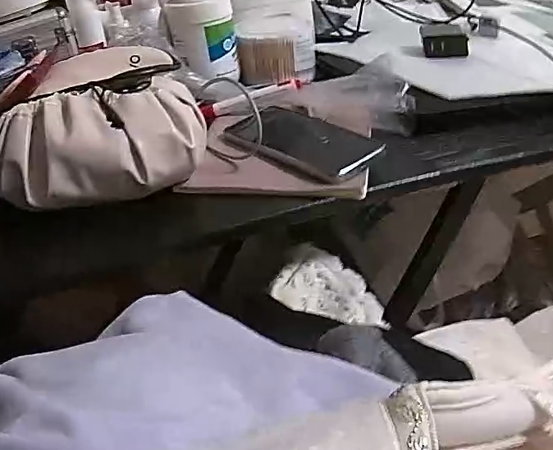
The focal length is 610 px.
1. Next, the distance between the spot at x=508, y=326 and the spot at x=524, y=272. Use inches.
26.0
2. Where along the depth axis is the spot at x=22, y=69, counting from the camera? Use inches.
23.2
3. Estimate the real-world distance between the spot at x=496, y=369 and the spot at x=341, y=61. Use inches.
17.8
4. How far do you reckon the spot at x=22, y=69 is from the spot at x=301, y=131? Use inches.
11.6
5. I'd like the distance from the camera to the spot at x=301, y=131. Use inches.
24.7
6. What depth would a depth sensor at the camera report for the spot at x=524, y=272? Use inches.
48.5
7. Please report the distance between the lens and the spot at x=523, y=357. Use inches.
22.2
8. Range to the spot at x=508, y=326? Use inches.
24.9
